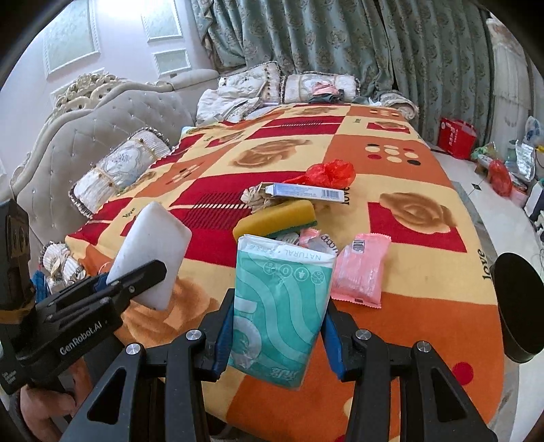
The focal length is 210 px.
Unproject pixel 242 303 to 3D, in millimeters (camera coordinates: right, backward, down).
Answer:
(-15, -97, 30)

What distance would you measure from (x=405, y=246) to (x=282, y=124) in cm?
69.0

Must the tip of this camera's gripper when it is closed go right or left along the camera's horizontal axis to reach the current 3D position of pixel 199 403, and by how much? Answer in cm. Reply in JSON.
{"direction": "left", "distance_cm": 2.4}

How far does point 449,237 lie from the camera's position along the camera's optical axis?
9.25 inches

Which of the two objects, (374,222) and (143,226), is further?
(374,222)

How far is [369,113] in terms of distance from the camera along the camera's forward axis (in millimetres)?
737

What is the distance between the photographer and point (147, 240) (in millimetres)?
154

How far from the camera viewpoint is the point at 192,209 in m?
0.403

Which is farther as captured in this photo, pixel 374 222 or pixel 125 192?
pixel 125 192

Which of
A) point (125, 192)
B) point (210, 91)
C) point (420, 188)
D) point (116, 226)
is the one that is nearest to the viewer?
point (420, 188)

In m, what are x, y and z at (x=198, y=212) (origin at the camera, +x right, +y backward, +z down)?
(-0.148, -0.390, -0.057)

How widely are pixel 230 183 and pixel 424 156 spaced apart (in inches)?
19.63

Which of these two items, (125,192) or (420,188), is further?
(125,192)

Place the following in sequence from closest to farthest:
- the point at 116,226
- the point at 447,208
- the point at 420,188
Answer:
the point at 447,208
the point at 420,188
the point at 116,226

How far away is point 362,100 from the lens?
122.9 centimetres

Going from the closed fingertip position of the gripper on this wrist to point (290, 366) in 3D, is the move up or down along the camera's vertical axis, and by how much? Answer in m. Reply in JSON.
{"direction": "down", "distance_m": 0.026}

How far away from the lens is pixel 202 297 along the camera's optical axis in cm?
25.2

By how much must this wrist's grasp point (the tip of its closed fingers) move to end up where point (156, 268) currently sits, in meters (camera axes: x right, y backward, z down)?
(-0.095, -0.021, -0.015)

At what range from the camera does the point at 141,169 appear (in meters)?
0.864

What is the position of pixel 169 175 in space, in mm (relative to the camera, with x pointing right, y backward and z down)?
(-412, -725, -262)

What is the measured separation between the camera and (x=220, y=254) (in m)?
0.300

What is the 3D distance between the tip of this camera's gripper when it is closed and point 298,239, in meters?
0.124

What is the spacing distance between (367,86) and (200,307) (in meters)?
1.979

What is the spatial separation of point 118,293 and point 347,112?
992 millimetres

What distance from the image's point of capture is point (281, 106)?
1.038 metres

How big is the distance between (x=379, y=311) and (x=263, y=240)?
169mm

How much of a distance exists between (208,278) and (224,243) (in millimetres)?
64
